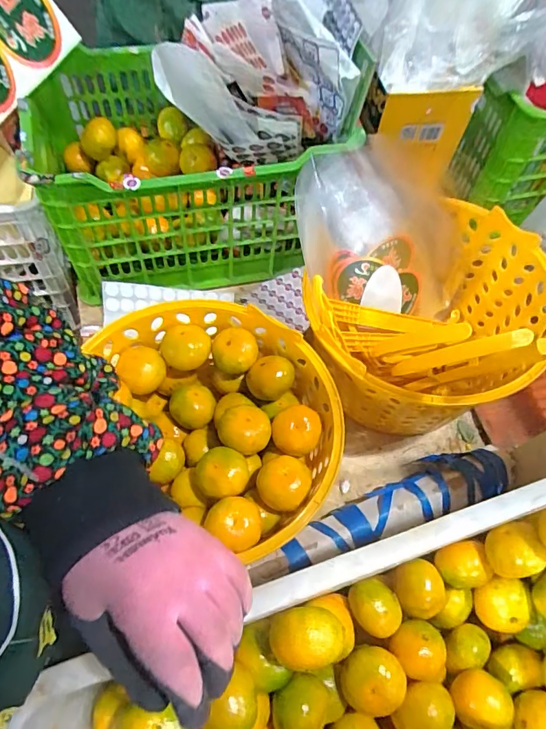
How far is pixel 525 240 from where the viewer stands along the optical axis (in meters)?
0.678

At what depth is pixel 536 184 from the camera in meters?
0.907

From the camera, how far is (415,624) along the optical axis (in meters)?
0.449

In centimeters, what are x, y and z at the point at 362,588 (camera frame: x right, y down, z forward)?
(9.9, 25.4, 46.0)

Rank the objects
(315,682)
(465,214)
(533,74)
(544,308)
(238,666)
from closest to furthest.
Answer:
(238,666) < (315,682) < (544,308) < (465,214) < (533,74)

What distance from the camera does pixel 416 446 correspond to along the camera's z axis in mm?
721

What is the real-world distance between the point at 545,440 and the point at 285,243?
1.737 feet

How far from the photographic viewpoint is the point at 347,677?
41.5cm

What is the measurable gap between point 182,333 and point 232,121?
0.362 m

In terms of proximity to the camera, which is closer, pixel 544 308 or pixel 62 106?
pixel 544 308

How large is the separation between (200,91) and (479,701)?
0.864 m

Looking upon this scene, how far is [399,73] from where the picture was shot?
0.729 meters

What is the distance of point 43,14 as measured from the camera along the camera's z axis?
0.712 m

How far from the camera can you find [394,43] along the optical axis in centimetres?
69.8

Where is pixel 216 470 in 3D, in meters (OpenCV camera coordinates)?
(-0.065, 0.130, 0.499)

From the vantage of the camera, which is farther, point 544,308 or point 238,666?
point 544,308

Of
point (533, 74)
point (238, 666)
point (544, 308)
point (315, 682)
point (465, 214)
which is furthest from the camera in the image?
point (533, 74)

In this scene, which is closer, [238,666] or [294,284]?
[238,666]

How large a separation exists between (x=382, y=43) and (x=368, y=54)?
0.071 m

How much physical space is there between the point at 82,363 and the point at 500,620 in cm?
51.6

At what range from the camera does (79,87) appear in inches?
33.24

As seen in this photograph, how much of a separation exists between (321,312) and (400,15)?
405 millimetres

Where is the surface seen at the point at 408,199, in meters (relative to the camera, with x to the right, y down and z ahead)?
(0.201, -0.232, 0.716)
